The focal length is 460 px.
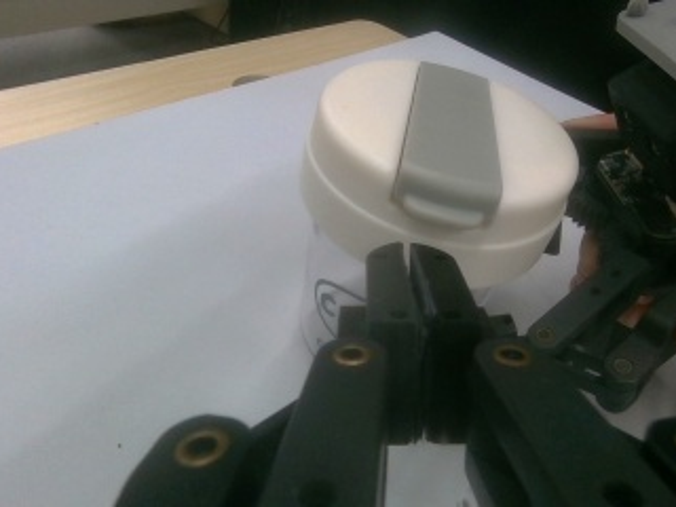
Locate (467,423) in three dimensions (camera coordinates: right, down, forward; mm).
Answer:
(22, 29, 78)

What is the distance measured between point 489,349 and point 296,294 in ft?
0.523

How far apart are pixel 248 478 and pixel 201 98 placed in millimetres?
329

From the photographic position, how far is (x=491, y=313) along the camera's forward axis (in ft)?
0.773

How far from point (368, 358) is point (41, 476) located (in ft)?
0.471

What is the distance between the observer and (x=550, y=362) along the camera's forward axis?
0.223 ft

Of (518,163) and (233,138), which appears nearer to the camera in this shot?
(518,163)

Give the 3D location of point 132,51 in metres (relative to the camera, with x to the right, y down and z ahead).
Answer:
(-0.771, -0.759, 1.743)

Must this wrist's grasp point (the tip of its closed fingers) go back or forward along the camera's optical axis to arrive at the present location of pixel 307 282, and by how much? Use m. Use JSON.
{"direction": "forward", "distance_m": 0.060}

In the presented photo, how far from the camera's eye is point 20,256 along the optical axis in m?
0.215

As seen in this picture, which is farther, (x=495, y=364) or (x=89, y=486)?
(x=89, y=486)

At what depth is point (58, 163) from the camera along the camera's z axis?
0.263m

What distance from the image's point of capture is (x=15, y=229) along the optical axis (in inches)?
8.87

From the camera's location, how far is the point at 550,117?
14.4cm

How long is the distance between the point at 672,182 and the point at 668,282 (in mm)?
37

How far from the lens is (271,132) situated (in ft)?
1.056

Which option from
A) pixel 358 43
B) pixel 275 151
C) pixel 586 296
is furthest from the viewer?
pixel 358 43

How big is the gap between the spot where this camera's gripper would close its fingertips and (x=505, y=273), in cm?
2.7

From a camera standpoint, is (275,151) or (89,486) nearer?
(89,486)

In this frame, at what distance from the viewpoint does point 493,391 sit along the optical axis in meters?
0.063

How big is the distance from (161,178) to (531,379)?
0.250 m

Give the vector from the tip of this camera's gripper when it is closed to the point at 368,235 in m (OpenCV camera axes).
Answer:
(-0.008, -0.011, 0.001)

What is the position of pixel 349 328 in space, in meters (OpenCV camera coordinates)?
(0.002, 0.014, 0.088)

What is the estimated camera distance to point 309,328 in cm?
18.2

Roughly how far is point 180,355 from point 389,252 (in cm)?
12.3

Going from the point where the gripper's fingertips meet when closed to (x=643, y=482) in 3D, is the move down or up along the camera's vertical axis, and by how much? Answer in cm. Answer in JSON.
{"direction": "down", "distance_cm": 1.8}

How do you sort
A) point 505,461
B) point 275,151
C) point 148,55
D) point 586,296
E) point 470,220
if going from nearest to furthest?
point 505,461 < point 470,220 < point 586,296 < point 275,151 < point 148,55
